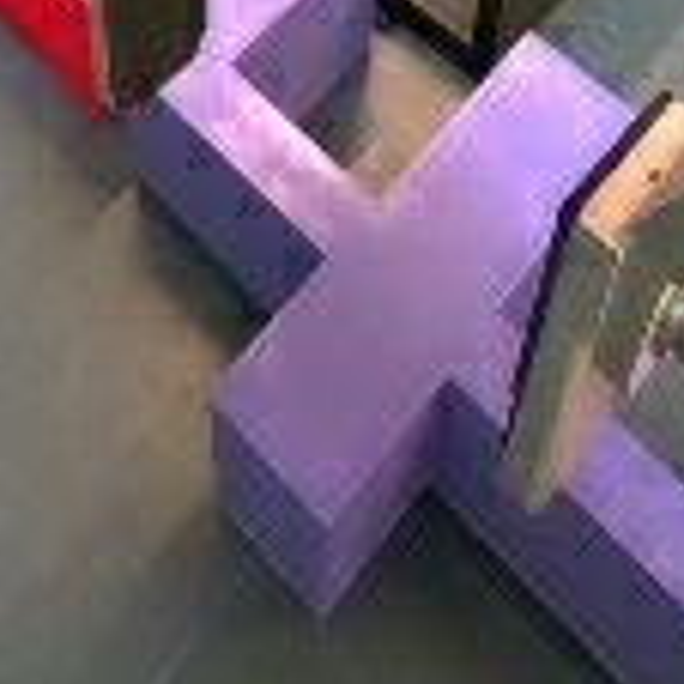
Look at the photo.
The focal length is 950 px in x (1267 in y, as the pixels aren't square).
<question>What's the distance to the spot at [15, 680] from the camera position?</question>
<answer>The camera is 0.177 meters from the spot at [15, 680].</answer>
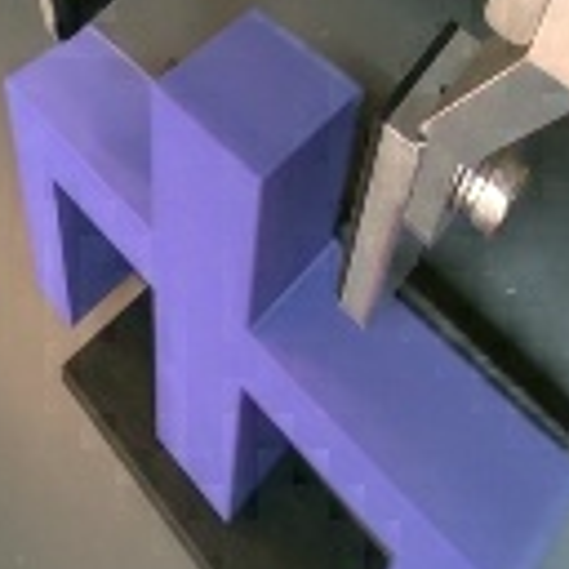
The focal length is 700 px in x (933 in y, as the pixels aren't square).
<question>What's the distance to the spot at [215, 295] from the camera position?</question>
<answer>The camera is 0.152 meters from the spot at [215, 295].</answer>
